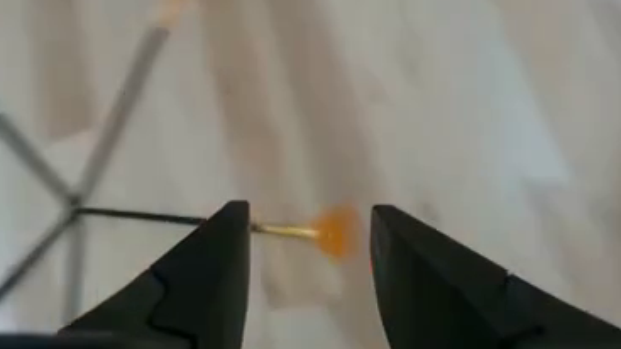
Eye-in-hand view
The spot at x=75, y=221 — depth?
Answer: 0.357 m.
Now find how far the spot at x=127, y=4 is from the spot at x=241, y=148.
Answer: 0.142 m.
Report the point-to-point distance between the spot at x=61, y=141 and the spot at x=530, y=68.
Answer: 0.303 m.
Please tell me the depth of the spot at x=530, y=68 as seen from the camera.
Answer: 0.309 m.
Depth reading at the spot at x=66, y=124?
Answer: 0.372 m.
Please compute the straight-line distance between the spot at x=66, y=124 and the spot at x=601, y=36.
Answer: 0.336 m.
